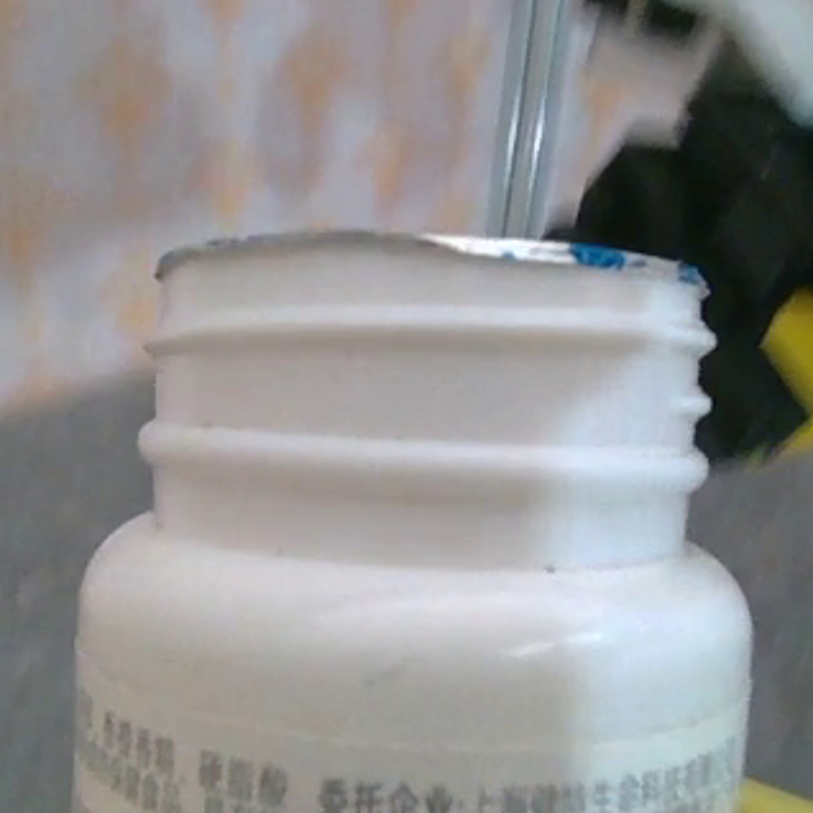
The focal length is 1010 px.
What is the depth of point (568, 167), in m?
0.799
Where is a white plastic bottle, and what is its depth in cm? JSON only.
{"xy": [418, 658], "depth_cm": 5.1}
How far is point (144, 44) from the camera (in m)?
0.575
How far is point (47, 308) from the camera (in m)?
0.597
